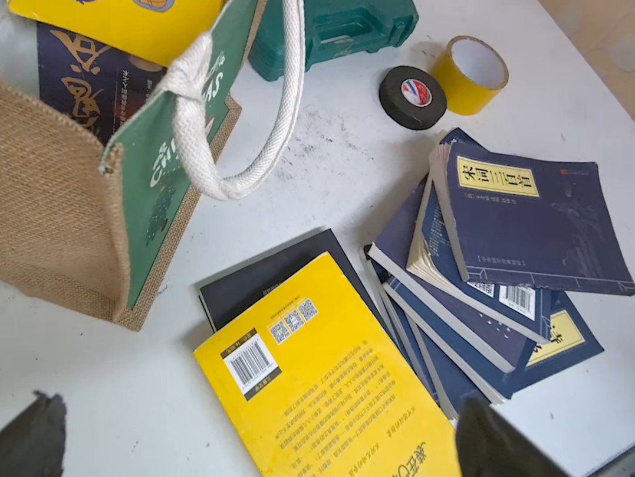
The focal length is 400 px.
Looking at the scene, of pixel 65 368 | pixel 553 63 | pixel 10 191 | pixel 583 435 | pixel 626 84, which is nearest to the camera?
pixel 10 191

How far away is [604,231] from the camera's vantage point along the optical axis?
1.437ft

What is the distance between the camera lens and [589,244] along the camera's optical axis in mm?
426

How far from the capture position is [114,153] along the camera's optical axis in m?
0.137

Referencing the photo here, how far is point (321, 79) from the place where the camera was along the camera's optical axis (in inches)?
19.58

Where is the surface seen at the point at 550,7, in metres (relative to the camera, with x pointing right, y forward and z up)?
(0.441, 0.792, 0.419)

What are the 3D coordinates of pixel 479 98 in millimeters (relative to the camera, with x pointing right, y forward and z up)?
(205, 531, 172)

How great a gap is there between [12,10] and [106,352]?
0.841ft

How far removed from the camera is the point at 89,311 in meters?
0.306

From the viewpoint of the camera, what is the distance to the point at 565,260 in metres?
0.409

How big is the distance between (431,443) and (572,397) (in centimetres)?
19.3

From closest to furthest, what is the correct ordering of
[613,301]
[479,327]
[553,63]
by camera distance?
1. [479,327]
2. [613,301]
3. [553,63]

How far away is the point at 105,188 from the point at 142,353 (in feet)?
0.683

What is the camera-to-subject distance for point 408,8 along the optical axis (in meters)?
0.523

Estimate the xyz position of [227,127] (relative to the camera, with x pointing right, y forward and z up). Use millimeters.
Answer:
(-102, 419, 116)

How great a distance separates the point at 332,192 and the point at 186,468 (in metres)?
0.275

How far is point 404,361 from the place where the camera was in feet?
1.163

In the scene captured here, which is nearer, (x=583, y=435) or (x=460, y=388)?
(x=460, y=388)

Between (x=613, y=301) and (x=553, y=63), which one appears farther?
(x=553, y=63)

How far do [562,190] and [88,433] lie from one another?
48.4cm

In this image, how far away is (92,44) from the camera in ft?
0.951

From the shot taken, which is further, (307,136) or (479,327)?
(307,136)

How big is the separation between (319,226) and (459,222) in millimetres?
132
